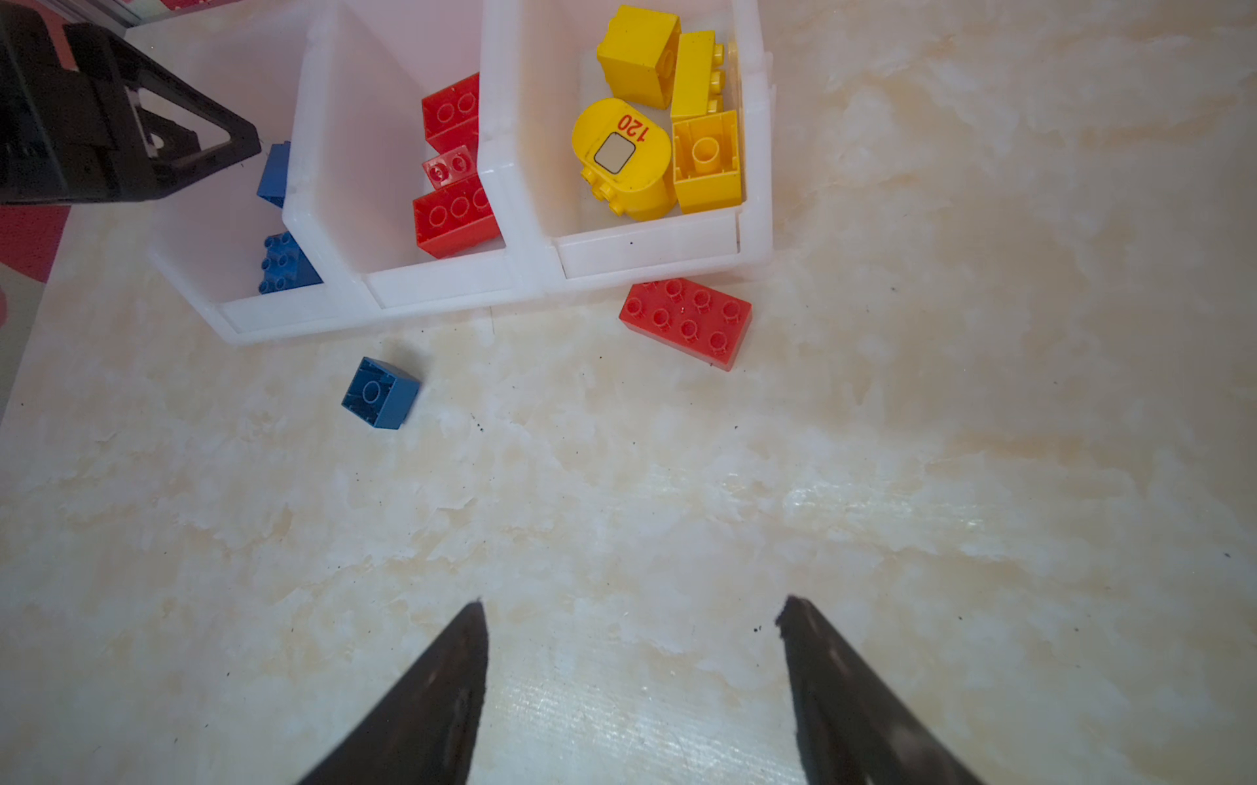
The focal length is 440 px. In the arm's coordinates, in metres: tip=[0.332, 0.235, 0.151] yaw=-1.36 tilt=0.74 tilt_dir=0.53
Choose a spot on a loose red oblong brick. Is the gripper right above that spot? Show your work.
Loose red oblong brick: at (687, 324)
Spot straight below the gripper: (706, 553)
Error right in the picture ~ -0.005 m
Error up in the picture ~ 0.106 m
Picture right, in the arm's axes = (cos(yaw), sin(yaw)) = (cos(-1.36), sin(-1.36)) = (0.209, -0.978)
Picture up, in the arm's axes = (-sin(yaw), cos(yaw)) = (0.978, 0.209)
Move = error right * picture right + error up * picture up = -0.005 * (0.209, -0.978) + 0.106 * (0.978, 0.209) = (0.103, 0.027) m
Goal = tip + move = (0.332, 0.235) + (0.103, 0.027) = (0.435, 0.262) m
Distance to move = sqrt(0.103**2 + 0.027**2) = 0.106 m
Lined up (within 0.02 m)? 0.106 >= 0.02, so no
